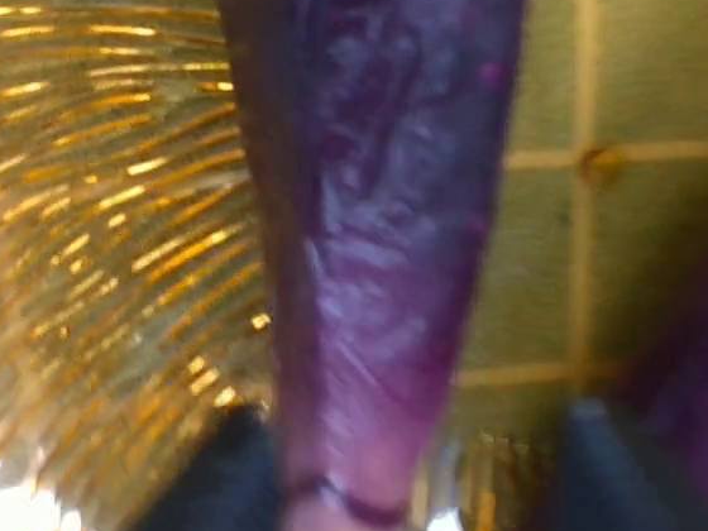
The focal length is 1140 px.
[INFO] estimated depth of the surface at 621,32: 18.0 centimetres
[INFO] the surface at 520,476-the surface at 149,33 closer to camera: the surface at 149,33
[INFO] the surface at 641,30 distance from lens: 18.0 centimetres
